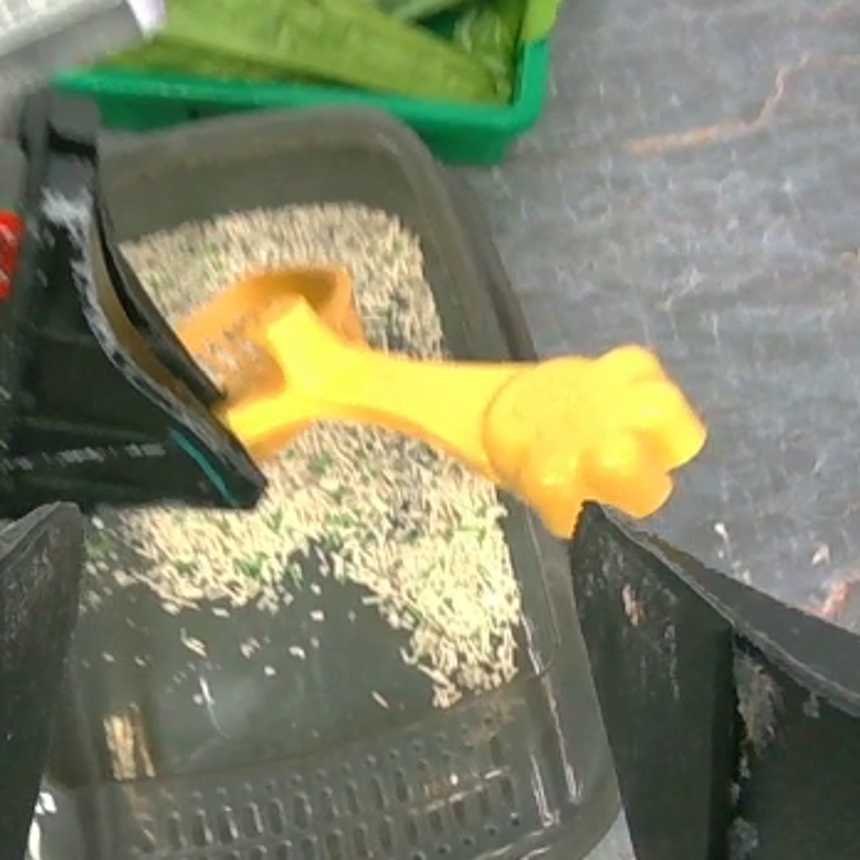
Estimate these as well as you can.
Would a rule saying the gripper must be to the right of the yellow litter scoop at column 572, row 433, in the camera's view, be satisfied? no
If someone crossed the yellow litter scoop at column 572, row 433 over to the gripper's opposite side, would it move left or right as seen by the camera? left
